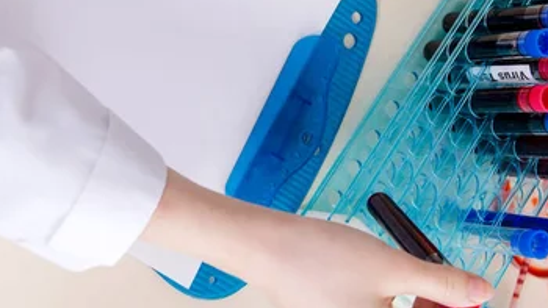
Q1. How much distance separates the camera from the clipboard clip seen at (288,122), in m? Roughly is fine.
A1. approx. 0.76 metres

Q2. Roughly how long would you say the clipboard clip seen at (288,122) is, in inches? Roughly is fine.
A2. approx. 5 inches

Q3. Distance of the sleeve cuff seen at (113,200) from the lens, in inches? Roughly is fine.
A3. approx. 23 inches

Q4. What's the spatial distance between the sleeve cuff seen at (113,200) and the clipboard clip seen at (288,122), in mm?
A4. approx. 211 millimetres

